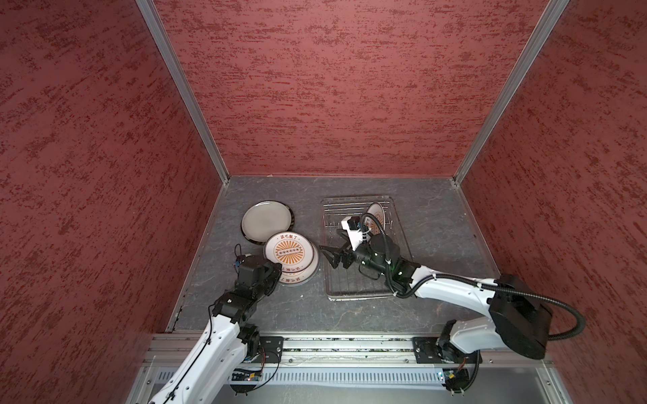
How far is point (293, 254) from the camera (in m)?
0.891
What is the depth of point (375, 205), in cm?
96.1
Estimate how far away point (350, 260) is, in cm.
70.2
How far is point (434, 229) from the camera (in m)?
1.054
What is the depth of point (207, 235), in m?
1.075
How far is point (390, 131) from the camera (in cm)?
107.1
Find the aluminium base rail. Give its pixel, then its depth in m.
(342, 356), 0.745 m
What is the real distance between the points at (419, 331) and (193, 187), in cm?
100.2
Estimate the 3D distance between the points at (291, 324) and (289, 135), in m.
0.755
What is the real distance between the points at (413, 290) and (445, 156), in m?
0.836
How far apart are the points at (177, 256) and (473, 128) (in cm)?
130.4
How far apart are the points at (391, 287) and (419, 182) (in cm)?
76.3
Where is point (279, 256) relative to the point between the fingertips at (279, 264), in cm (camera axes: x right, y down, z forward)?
-0.7, -2.4, 2.2
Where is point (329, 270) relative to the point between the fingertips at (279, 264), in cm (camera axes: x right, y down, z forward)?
16.9, 3.9, 6.2
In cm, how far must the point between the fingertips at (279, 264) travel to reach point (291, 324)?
19.6
